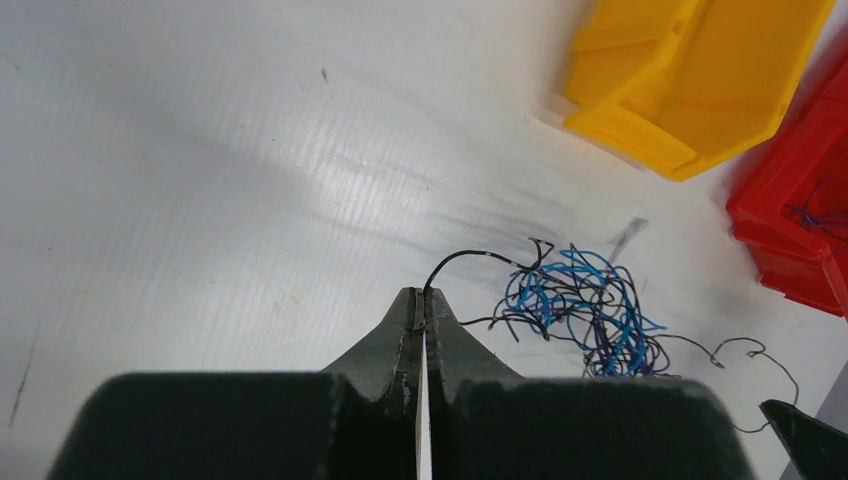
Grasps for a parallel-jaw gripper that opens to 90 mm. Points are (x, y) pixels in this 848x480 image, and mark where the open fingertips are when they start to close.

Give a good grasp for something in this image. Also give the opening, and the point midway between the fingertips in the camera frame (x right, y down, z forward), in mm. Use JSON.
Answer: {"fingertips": [[581, 345], [635, 296]], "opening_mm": 64, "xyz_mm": [151, 64, 366]}

